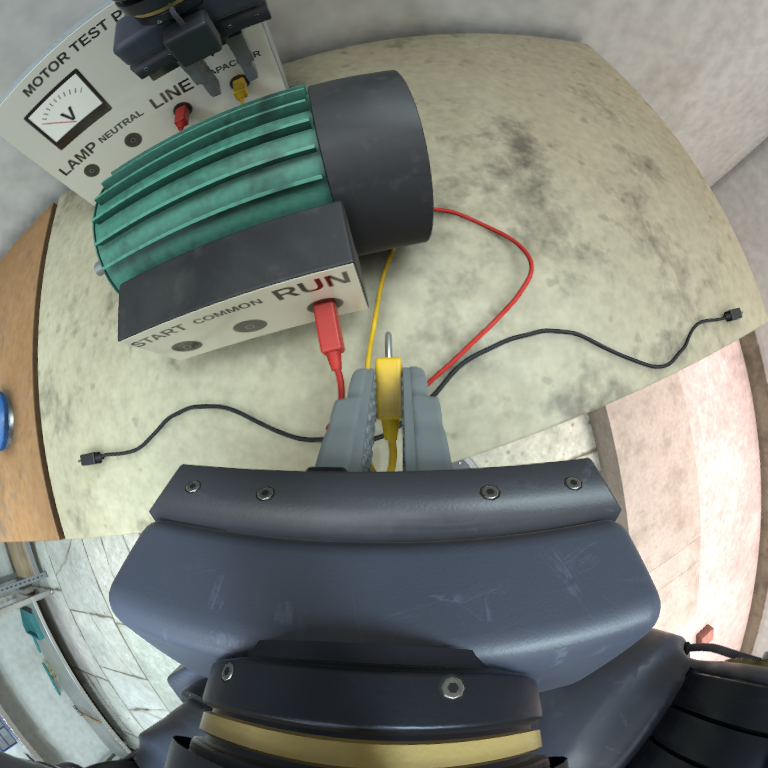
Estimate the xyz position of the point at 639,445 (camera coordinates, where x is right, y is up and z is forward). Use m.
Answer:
(0.858, -0.206, 0.888)

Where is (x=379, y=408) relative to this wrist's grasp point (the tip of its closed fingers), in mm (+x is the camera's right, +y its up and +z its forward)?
(-5, -11, -6)

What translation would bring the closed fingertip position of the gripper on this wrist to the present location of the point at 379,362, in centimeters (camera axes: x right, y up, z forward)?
(-0.5, 1.1, -0.4)

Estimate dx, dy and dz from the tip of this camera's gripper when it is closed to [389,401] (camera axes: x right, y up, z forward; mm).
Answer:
(0, -7, -6)

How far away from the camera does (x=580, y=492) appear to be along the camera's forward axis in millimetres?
64

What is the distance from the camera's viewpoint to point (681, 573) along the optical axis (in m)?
0.812

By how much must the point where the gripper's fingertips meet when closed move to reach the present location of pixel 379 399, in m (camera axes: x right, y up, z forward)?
(-0.005, -0.006, -0.006)

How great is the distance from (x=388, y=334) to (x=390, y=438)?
0.168 ft

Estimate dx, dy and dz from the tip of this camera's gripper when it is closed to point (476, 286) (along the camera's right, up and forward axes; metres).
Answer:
(0.075, 0.083, 0.104)

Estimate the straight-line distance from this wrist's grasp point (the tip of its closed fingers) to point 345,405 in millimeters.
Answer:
40

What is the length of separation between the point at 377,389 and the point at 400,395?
1.1cm

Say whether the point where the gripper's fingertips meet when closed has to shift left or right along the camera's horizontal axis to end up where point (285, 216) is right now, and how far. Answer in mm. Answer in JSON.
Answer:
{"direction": "left", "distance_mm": 54}

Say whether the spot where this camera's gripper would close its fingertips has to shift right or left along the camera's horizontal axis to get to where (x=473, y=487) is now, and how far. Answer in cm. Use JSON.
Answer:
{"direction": "right", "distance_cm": 1.7}

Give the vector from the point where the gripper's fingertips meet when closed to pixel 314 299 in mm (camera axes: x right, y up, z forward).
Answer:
(-42, 48, 19)

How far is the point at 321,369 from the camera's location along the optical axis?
0.881 ft

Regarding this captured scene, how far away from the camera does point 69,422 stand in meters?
0.282

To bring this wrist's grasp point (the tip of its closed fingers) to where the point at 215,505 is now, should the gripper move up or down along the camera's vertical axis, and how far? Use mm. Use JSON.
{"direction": "down", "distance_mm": 27}

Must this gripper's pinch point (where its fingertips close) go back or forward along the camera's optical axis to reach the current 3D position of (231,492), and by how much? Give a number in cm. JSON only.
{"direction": "back", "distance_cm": 9.3}

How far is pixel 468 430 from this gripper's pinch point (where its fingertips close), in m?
0.118
